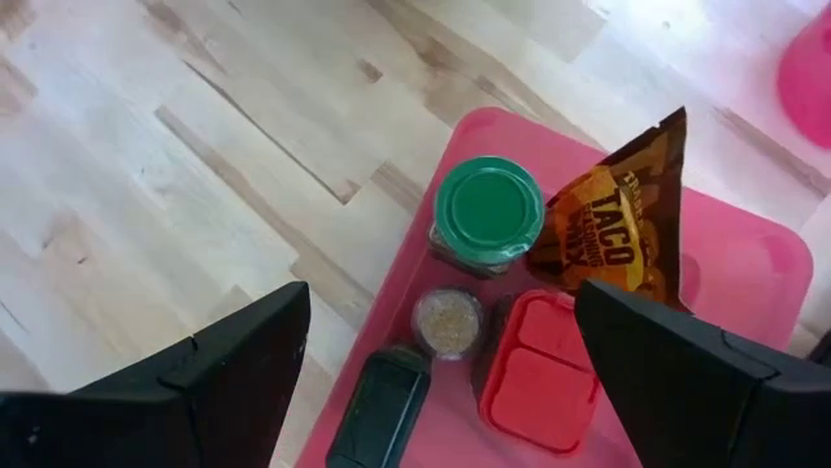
[request] If the camera swivels sideways, in which direction, right or left, does the taco packet at 617,221 get centred before it is lost?
[reply] right
[request] Excluding the object nearer the right edge of the view, which one remains, the taco packet at 617,221 or the green-lidded jar?
[reply] the green-lidded jar
